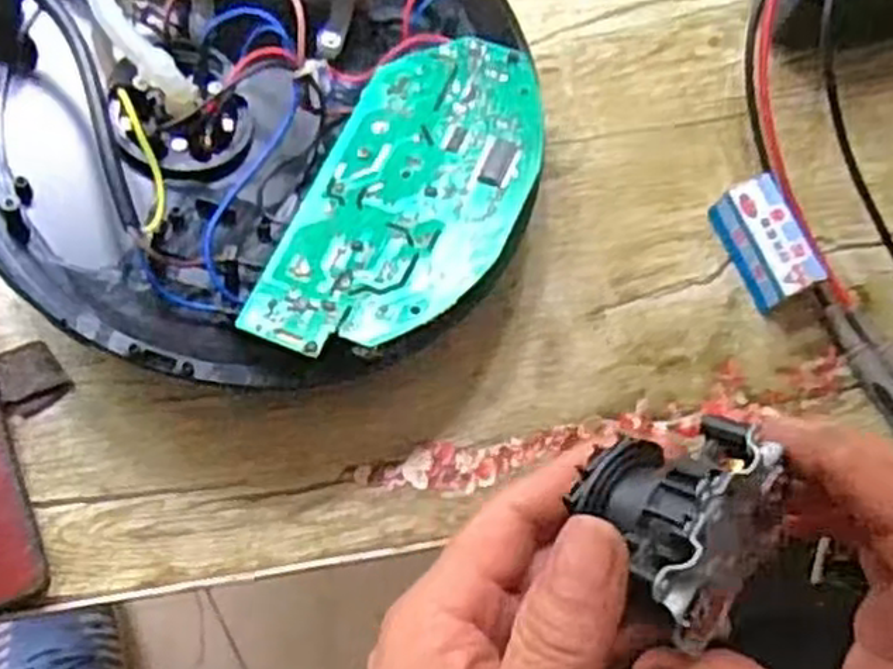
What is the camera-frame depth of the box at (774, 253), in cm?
38.4
